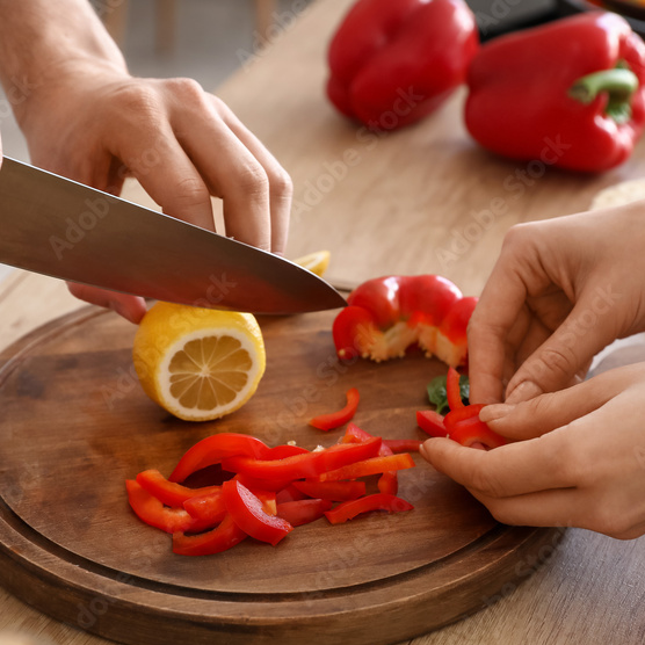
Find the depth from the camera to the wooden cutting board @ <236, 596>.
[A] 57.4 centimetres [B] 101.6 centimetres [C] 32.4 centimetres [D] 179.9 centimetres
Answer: A
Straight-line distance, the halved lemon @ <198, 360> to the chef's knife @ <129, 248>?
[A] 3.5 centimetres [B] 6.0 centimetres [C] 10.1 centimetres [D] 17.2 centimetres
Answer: B
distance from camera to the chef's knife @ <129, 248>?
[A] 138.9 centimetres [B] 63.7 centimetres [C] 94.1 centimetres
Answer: B
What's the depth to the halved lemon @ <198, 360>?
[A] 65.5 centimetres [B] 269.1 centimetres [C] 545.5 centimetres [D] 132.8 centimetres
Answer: A
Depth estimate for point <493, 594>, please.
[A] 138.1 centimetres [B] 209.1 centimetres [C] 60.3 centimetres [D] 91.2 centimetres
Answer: C
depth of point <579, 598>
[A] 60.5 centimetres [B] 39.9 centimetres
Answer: A
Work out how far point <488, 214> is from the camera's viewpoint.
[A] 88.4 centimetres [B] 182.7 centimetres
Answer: A
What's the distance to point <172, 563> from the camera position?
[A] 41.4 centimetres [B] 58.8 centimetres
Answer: B
